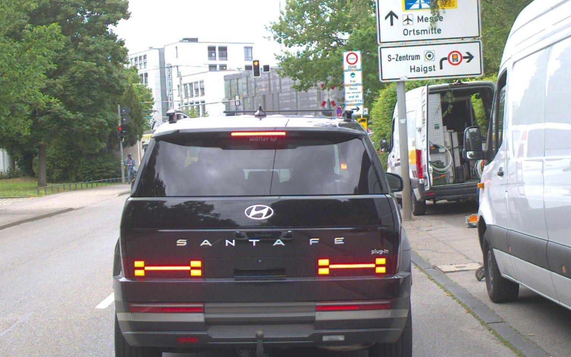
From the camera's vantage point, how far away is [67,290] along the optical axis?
14.0 m

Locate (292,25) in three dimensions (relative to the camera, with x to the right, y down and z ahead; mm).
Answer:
(357, -7593, 64773)

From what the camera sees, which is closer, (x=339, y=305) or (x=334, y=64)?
(x=339, y=305)

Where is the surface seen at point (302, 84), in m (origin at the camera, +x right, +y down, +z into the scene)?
(0.92, -4.89, 68.22)

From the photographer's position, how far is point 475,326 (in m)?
10.8

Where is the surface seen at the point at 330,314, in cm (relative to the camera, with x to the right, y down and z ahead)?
(26, 77, 743)

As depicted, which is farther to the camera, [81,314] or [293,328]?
[81,314]

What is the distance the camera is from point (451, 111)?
83.5 feet

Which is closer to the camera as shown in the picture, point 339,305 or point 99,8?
point 339,305

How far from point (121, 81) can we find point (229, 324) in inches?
2168

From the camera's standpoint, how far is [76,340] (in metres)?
10.4

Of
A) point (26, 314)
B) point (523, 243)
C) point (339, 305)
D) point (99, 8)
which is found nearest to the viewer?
point (339, 305)

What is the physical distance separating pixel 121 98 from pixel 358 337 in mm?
66679

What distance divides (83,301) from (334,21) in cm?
5385

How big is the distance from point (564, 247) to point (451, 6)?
1655cm

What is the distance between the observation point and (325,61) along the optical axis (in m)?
63.5

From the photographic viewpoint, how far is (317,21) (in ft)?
220

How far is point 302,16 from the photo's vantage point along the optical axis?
64286mm

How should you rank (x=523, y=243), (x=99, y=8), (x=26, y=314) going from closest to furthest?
(x=523, y=243) < (x=26, y=314) < (x=99, y=8)

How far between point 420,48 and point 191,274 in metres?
18.1

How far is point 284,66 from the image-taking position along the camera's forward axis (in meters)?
70.5

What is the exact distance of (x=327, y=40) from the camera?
6507 cm

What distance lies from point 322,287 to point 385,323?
439mm
